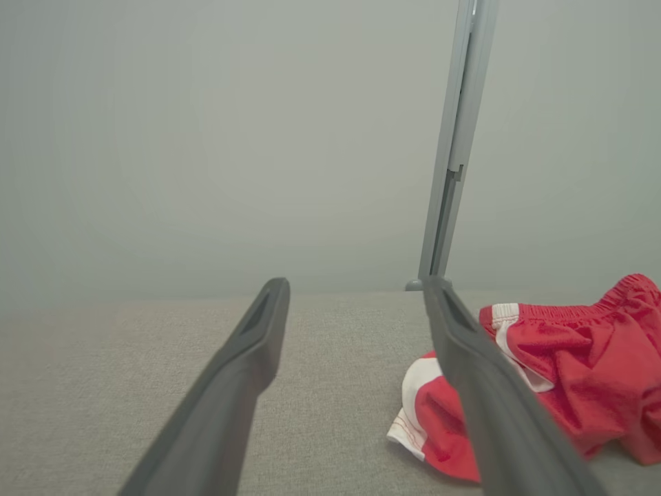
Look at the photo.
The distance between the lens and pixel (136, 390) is 0.28 m.
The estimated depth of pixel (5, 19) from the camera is 0.50 m.
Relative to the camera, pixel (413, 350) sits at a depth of 0.32 m.
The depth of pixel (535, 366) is 0.24 m.
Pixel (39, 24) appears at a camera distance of 0.50 m.
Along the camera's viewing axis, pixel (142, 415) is 0.26 m out.
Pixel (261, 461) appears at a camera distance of 0.22 m.
